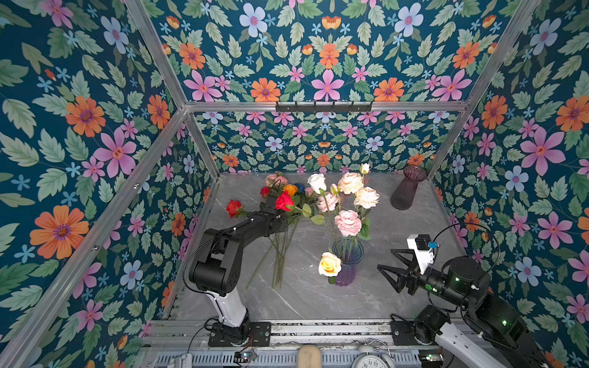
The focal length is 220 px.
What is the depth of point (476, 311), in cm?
47.5
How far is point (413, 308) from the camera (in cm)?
80.3
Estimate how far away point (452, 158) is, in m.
1.088
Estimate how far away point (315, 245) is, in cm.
96.0
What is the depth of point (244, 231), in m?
0.568
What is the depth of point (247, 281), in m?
0.864
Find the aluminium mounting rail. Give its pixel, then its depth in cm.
(363, 332), 76.5 cm
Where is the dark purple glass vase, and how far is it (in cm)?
(402, 198), 109.2 cm
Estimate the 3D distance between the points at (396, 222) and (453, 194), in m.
0.315
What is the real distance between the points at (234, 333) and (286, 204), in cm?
40.0
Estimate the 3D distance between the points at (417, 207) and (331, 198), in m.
0.613
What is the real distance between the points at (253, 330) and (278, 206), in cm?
44.3
